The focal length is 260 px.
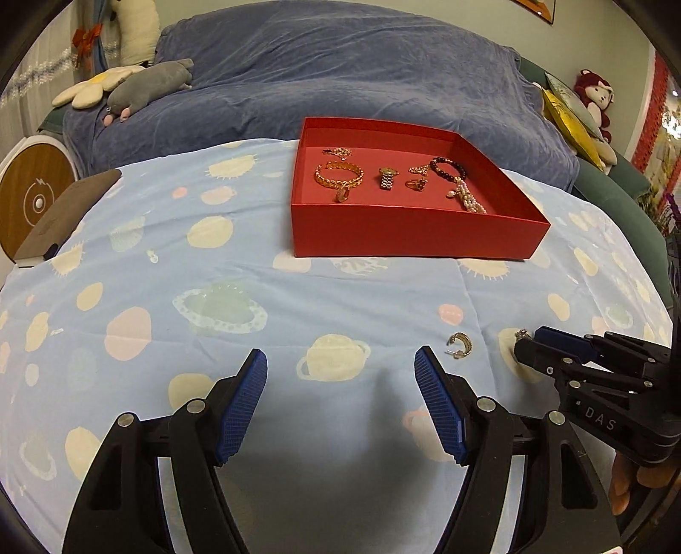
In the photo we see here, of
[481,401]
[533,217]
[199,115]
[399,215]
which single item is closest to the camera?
[481,401]

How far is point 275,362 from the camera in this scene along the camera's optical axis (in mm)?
148

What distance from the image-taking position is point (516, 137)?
71.8 centimetres

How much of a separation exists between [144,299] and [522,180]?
22.83 inches

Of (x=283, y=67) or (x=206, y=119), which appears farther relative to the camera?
(x=283, y=67)

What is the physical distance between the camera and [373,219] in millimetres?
181

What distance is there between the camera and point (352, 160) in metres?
0.326

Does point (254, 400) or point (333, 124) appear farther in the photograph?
point (333, 124)

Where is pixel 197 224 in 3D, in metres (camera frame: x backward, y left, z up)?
(-0.220, 0.138, 0.059)

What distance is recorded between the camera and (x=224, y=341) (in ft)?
0.499

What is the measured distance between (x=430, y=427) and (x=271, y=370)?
0.098 metres

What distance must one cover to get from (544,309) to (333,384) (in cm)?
20.3

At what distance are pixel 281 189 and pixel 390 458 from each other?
10.31 inches

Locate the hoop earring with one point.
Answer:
[460, 344]

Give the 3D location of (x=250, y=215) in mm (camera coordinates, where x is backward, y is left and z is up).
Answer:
(-233, 87, 67)

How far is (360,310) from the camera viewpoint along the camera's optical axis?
0.178m

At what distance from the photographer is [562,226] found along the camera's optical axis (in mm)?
303

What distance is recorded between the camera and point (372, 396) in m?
0.141
